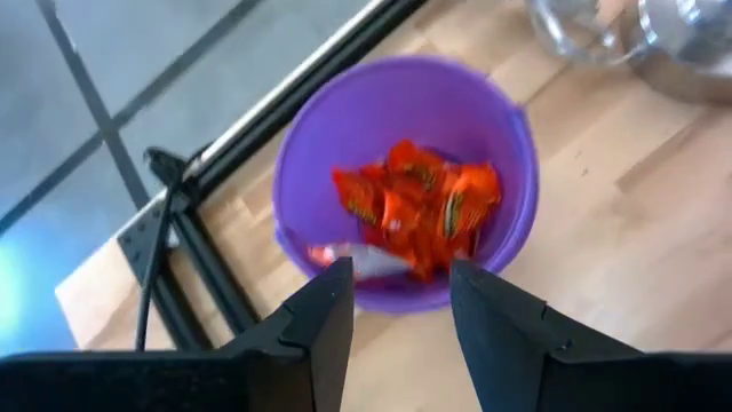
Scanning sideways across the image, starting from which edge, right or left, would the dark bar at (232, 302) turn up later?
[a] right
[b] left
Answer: a
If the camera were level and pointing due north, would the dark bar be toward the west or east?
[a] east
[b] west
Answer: b
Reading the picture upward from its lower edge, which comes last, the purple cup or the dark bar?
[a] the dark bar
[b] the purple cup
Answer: b
